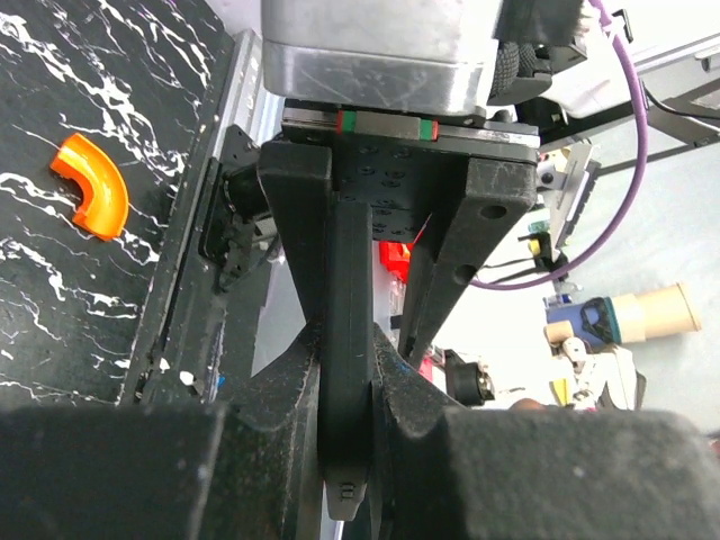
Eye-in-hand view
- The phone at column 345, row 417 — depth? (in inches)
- 3.8 in
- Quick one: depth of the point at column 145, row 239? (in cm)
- 41.6 cm
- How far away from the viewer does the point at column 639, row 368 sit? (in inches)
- 88.8 in
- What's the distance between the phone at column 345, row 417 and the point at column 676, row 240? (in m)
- 2.938 m
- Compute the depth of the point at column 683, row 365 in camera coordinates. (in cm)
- 218.1 cm
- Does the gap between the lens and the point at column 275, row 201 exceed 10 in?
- nope
